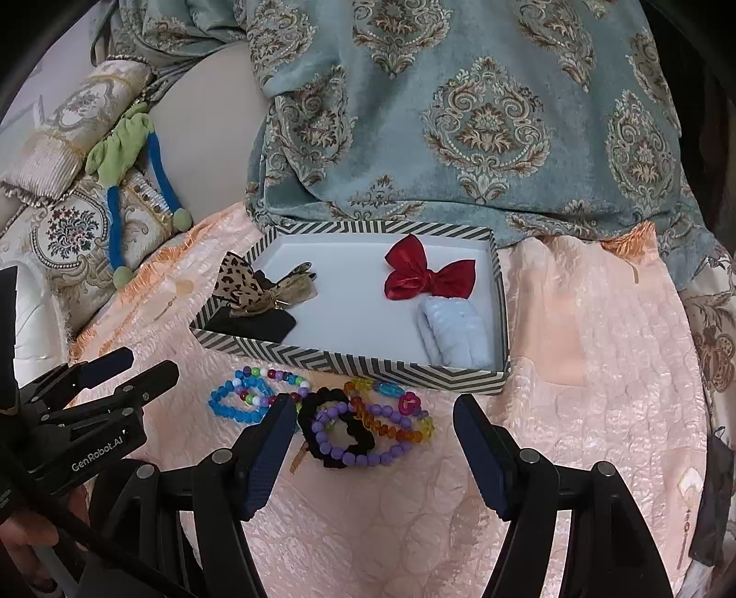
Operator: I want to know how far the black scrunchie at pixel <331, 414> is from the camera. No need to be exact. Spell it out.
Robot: Eight inches
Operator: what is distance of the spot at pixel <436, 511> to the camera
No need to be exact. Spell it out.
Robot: Six inches
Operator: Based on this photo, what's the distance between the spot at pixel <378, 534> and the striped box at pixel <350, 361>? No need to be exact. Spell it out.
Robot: Five inches
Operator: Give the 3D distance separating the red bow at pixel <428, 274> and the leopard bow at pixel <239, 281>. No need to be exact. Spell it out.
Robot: Eight inches
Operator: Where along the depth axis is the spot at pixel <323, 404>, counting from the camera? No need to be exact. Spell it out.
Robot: Nine inches
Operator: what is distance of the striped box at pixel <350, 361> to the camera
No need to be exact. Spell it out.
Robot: Nine inches
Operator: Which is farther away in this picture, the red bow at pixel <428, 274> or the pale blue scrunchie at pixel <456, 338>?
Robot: The red bow
